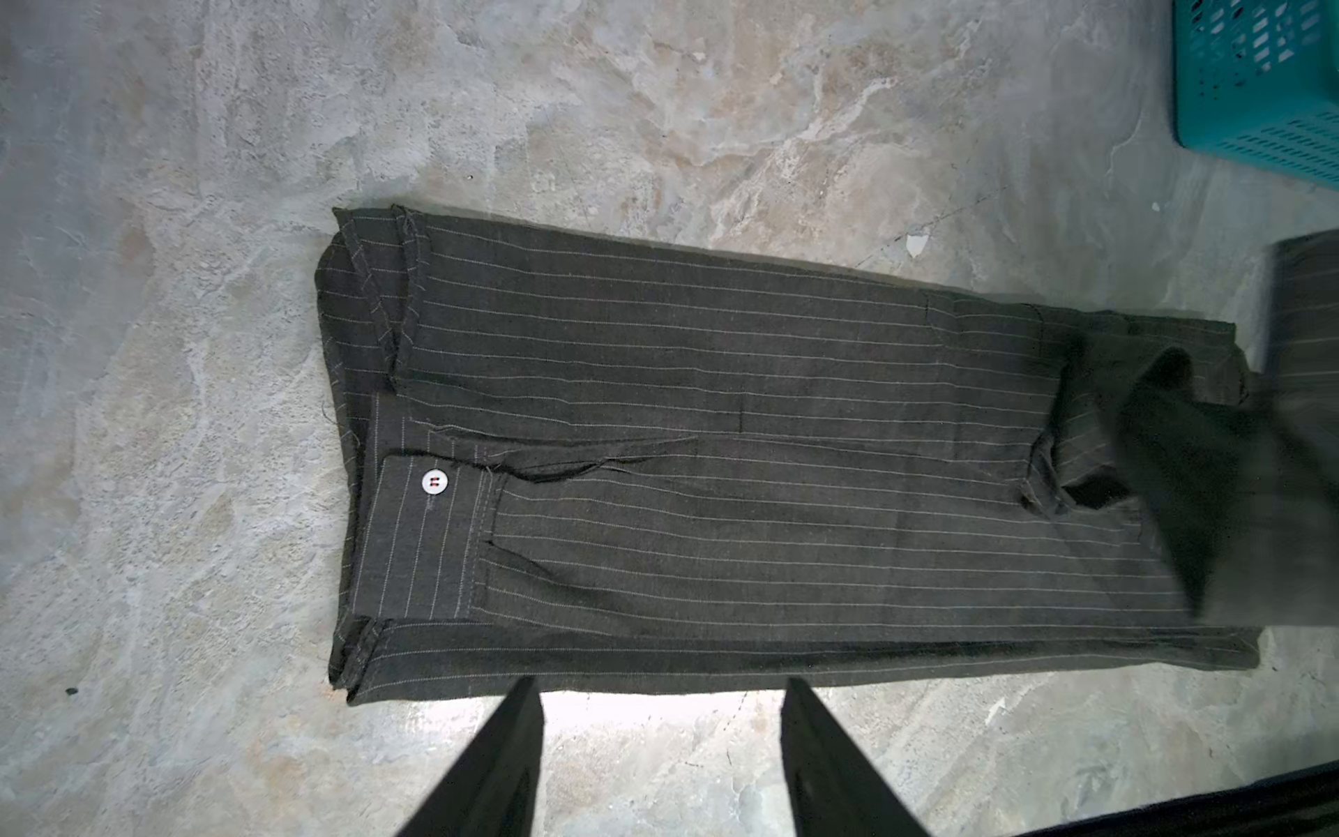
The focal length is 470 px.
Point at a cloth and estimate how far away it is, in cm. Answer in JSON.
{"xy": [774, 469], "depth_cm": 29.2}
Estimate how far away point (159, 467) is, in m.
0.226
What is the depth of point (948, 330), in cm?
31.4
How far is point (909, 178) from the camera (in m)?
0.337
